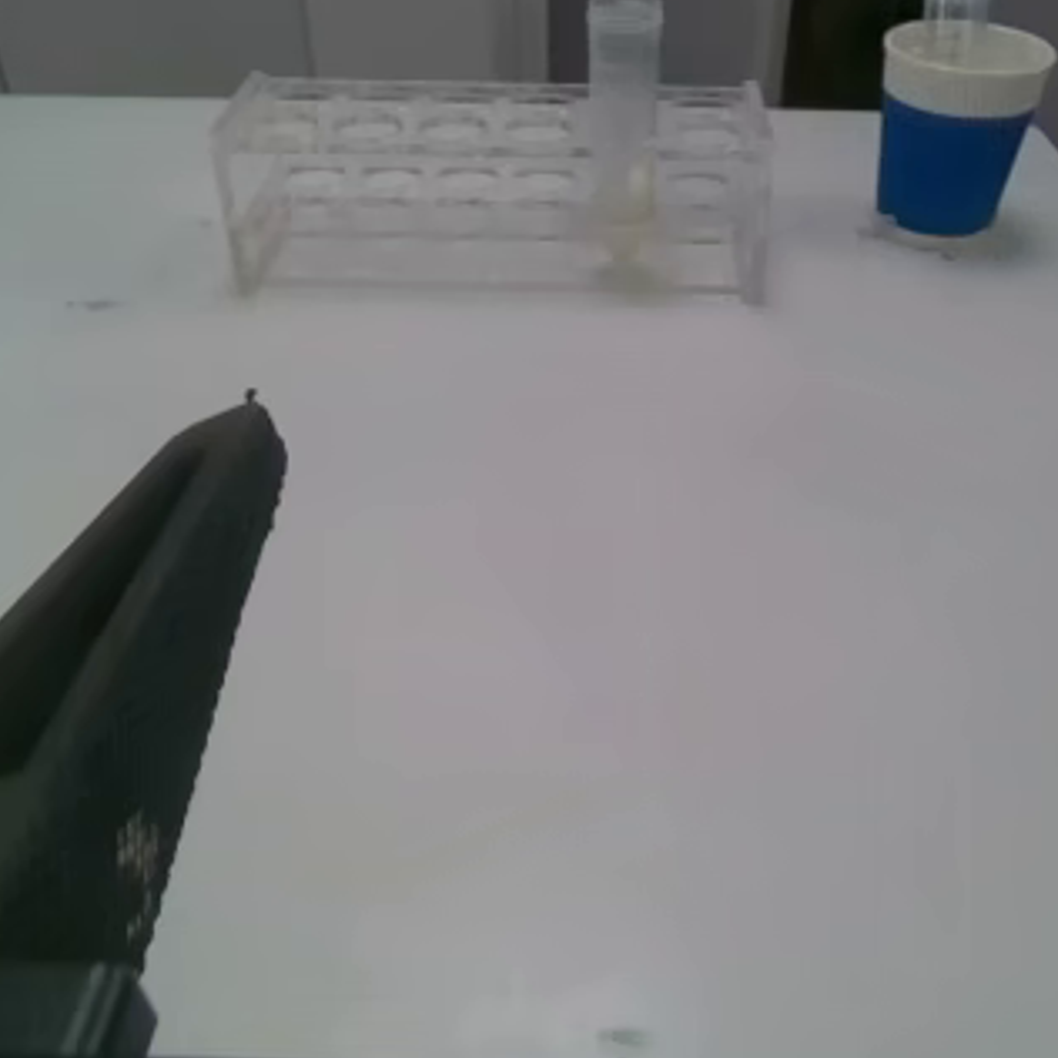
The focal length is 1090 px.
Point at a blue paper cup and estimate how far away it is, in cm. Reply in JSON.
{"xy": [959, 105], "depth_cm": 48.7}
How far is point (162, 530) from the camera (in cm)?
9.8
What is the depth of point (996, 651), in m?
0.332
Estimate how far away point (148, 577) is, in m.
0.092
